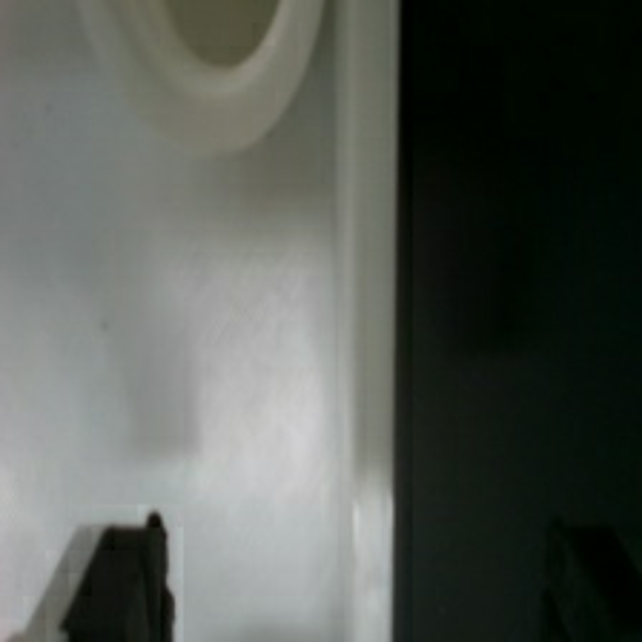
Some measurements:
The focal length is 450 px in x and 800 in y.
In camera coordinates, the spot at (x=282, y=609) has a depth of 11.6 centimeters.
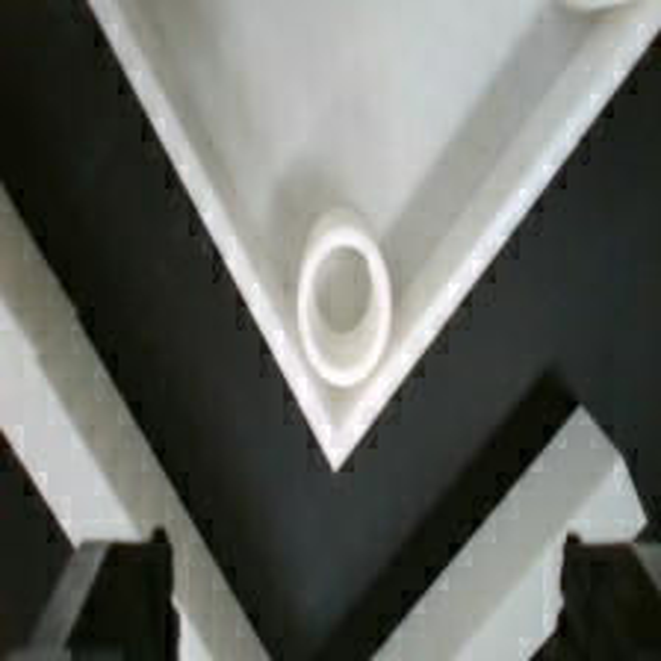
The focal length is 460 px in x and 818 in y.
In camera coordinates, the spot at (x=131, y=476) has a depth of 18.0 centimeters.
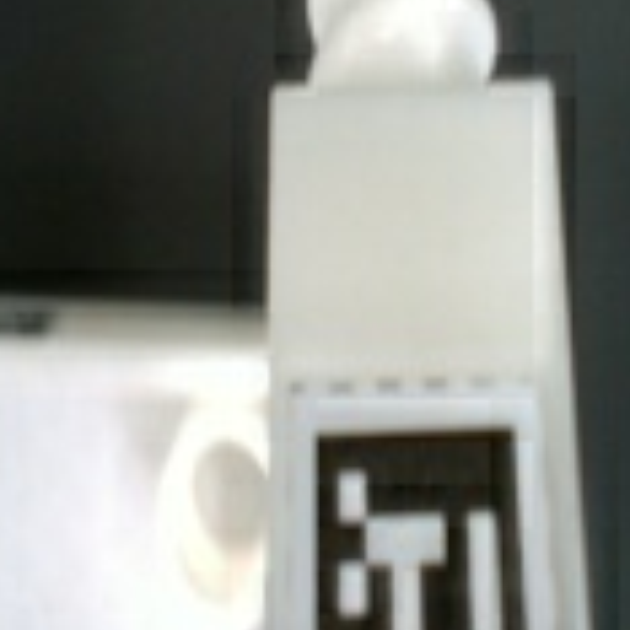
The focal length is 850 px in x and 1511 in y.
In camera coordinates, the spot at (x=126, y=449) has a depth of 23.8 centimeters.
